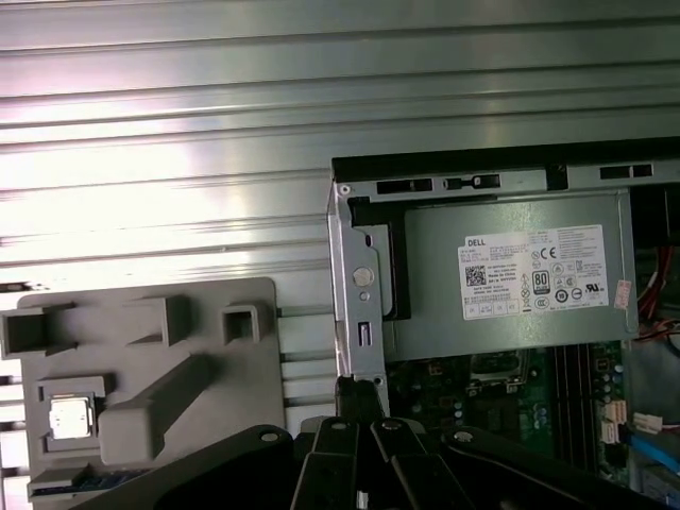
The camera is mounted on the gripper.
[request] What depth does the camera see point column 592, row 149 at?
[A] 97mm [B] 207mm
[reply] B
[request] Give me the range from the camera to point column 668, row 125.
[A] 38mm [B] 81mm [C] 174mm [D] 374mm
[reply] D
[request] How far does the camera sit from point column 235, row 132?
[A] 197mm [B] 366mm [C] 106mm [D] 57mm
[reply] B
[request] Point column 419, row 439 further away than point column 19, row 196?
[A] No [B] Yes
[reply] A
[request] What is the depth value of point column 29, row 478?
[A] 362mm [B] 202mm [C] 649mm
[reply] A
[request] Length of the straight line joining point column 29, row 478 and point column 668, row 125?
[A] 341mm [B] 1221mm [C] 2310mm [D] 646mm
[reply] D
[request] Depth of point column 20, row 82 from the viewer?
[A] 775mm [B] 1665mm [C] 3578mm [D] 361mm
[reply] D
